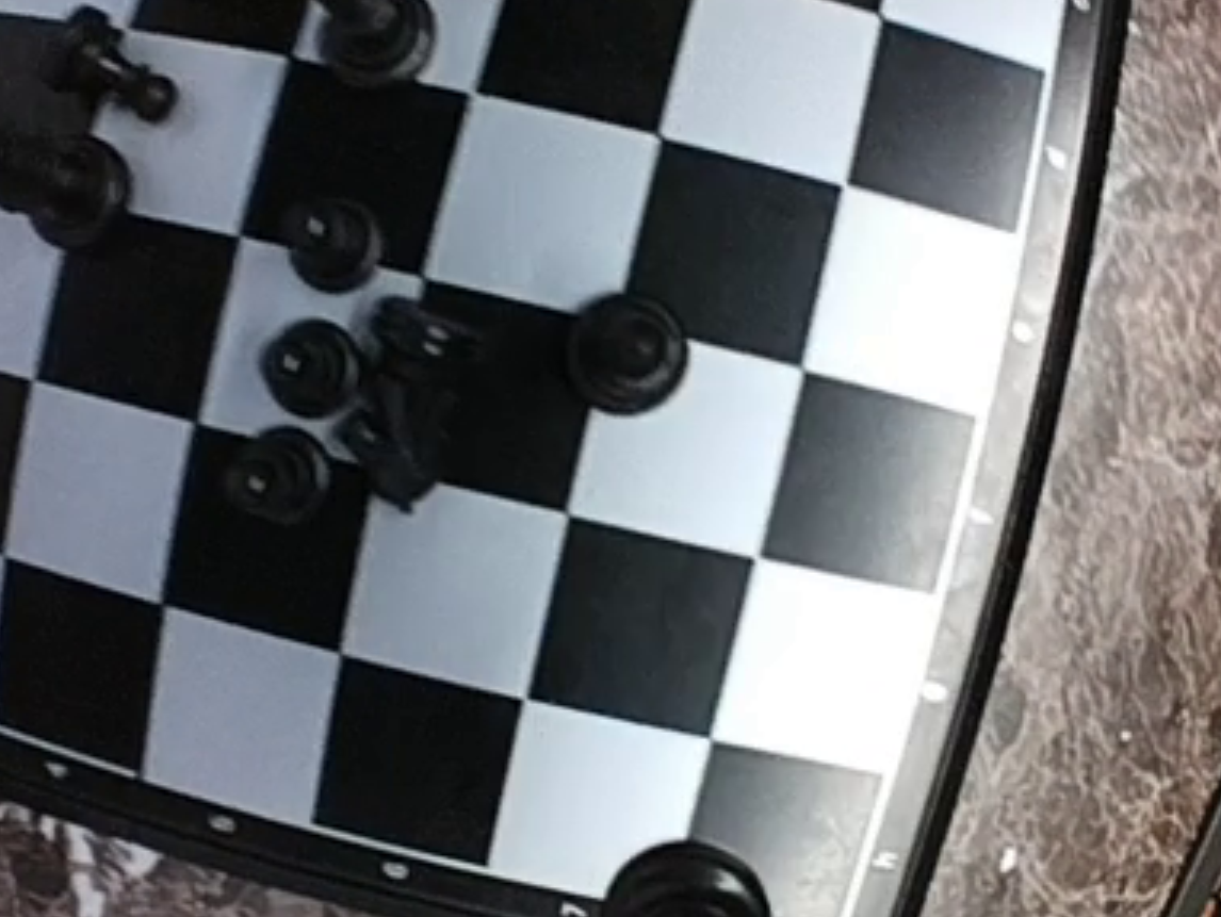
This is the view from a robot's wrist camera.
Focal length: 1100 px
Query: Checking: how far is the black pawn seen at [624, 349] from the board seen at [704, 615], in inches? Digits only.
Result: 1.8
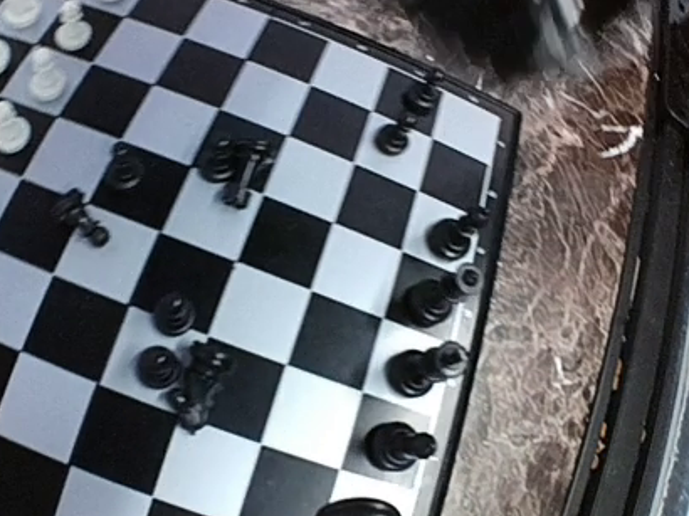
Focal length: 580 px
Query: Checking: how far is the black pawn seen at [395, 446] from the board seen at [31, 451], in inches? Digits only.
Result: 5.3
